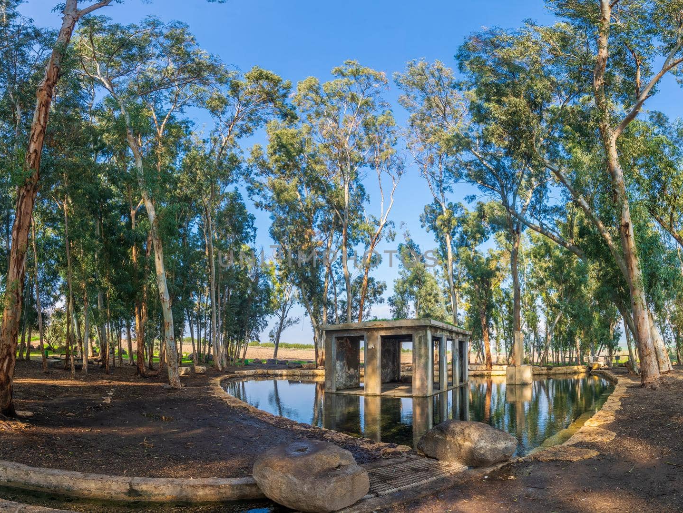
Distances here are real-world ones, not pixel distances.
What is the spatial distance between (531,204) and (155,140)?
20735 millimetres

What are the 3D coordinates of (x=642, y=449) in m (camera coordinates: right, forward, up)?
(5.30, 8.96, -3.39)

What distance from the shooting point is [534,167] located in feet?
79.5

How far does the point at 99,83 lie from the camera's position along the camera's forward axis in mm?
20156

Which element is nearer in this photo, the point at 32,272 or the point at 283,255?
the point at 32,272

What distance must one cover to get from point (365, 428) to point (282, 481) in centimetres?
720

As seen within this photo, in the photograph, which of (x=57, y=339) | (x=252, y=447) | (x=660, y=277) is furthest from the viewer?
(x=57, y=339)

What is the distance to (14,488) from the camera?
6541 millimetres

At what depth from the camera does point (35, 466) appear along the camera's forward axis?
6.92 meters

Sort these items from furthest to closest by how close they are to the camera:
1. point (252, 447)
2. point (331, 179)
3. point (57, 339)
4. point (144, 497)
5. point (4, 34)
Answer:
point (57, 339) → point (331, 179) → point (4, 34) → point (252, 447) → point (144, 497)

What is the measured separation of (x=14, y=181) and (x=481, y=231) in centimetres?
3319

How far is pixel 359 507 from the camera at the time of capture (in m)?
6.30

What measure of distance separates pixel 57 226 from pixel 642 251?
28093 millimetres

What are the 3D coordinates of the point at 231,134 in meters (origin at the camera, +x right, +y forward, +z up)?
(-6.67, 30.03, 7.36)

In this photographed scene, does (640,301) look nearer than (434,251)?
Yes

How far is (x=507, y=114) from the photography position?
21998mm

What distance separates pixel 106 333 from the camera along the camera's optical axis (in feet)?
84.8

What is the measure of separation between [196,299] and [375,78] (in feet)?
70.4

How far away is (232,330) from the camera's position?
41799mm

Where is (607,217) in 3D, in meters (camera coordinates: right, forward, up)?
(11.77, 22.51, 1.71)

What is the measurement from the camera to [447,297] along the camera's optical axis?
2003 inches

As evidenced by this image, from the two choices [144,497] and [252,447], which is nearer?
[144,497]

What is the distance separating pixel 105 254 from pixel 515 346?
2216 cm
